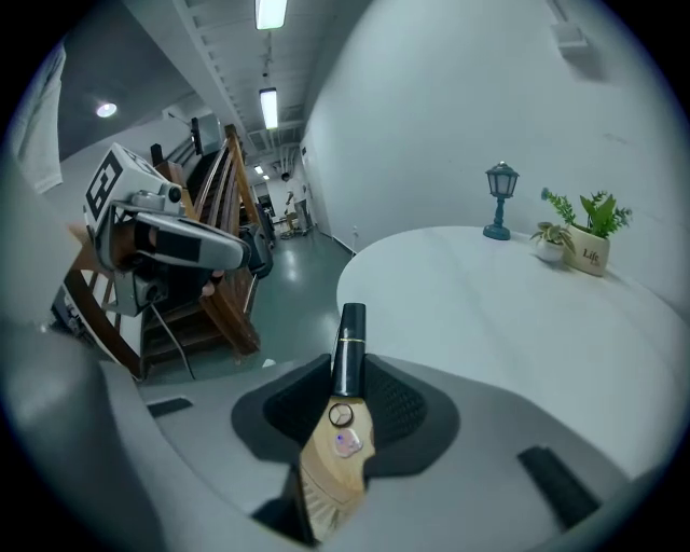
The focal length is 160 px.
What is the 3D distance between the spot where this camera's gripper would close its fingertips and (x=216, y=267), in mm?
119

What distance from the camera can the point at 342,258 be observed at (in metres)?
2.33

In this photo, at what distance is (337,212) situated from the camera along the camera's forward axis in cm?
226.5

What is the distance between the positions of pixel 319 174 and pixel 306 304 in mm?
2194

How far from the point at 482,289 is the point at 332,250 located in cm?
253.7

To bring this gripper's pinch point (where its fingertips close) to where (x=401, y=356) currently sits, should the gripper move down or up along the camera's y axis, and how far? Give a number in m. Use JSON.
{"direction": "down", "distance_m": 0.025}

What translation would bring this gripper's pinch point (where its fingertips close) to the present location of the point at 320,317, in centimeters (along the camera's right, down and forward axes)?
(-23.3, 30.1, 122.7)

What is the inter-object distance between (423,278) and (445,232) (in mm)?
270

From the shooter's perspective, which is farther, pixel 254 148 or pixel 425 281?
pixel 254 148

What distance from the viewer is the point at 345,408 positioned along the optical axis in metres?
0.28

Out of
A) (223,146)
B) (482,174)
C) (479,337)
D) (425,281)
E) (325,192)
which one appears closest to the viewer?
(479,337)

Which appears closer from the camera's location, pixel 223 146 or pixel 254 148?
pixel 223 146

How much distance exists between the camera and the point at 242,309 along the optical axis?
104.3cm

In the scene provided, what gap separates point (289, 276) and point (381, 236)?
131.8 cm

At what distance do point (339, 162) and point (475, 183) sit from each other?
1612 millimetres

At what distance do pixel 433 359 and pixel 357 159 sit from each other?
5.194 feet

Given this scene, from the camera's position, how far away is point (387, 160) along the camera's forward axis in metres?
0.92

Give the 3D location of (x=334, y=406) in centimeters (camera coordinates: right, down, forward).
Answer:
(-3.0, 27.4, 28.5)

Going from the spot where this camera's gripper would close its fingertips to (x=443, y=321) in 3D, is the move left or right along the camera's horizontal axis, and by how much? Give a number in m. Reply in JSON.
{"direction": "right", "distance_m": 0.115}

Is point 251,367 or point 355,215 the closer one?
point 251,367

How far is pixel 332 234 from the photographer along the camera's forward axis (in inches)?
117.15

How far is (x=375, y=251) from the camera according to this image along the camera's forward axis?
36.9 centimetres

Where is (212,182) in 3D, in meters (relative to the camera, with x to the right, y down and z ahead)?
(-1.358, -0.925, 1.212)

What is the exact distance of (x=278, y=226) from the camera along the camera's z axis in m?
4.25

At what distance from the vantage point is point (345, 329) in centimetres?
12.3

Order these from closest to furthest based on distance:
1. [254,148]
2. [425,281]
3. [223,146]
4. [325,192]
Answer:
[425,281], [223,146], [325,192], [254,148]

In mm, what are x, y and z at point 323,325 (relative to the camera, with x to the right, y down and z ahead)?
(-201, 395, 1257)
